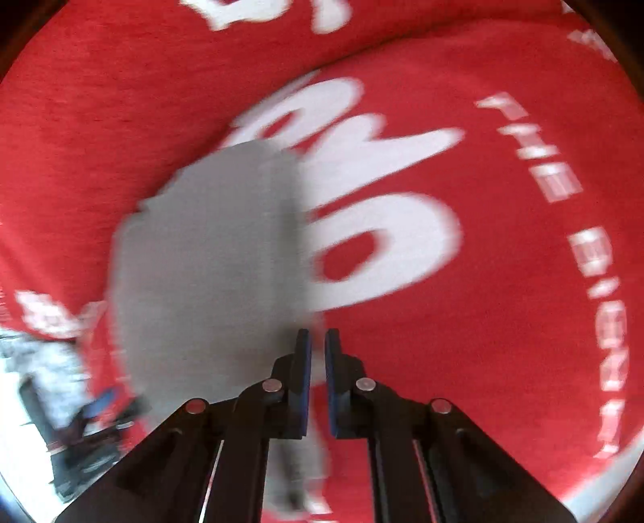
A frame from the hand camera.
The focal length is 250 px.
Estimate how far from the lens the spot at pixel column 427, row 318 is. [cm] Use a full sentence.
The spot at pixel column 427, row 318 has a depth from the camera of 11.7 cm.
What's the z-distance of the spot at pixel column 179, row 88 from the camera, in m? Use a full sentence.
The z-distance from the camera to the spot at pixel column 179, row 88 is 0.123 m.
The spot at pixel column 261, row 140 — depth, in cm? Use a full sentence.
The spot at pixel column 261, row 140 appears at a camera distance of 18.2 cm.
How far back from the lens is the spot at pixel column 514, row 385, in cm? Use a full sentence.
The distance between the lens and the spot at pixel column 514, row 385 is 9.1 cm.
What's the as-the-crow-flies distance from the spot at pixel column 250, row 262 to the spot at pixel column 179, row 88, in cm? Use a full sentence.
The spot at pixel column 250, row 262 and the spot at pixel column 179, row 88 sit about 14.7 cm from each other.
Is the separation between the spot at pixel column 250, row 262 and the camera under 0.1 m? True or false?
false
